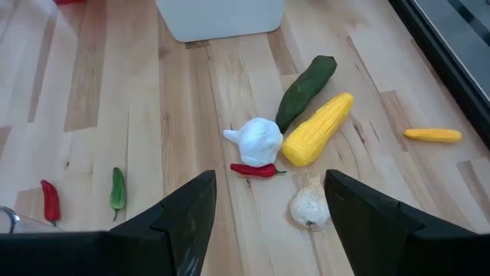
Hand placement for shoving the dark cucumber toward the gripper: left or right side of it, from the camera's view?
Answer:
Right
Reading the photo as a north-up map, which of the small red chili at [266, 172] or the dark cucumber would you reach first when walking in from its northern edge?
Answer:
The dark cucumber
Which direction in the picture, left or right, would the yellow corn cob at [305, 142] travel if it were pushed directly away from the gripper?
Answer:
Right
